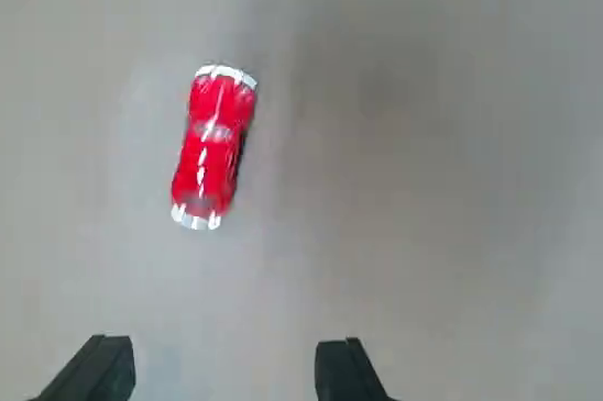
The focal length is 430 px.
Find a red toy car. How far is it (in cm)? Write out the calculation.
Pixel: (221, 102)
Edges: (196, 229), (228, 67)
Apparent span = sqrt((228 - 196)**2 + (229 - 67)**2) = 165 px
Physical span ~ 12.4 cm
Depth = focal length * physical span / apparent span = 430 * 12.4 / 165 = 32.3 cm
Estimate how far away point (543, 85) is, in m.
0.307
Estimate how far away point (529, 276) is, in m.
0.343
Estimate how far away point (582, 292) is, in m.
0.346
